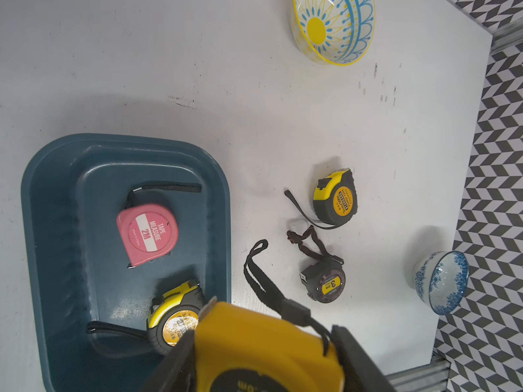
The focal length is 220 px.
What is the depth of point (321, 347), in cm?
8.1
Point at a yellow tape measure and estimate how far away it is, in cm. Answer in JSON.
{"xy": [265, 346], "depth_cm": 7.8}
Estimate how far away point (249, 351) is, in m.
0.077
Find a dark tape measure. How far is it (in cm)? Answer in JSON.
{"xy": [327, 283], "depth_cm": 33.9}
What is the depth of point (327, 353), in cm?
7.8
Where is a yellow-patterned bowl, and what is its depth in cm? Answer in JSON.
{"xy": [335, 30], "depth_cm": 32.1}
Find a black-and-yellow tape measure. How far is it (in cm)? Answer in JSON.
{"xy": [175, 318], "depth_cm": 25.7}
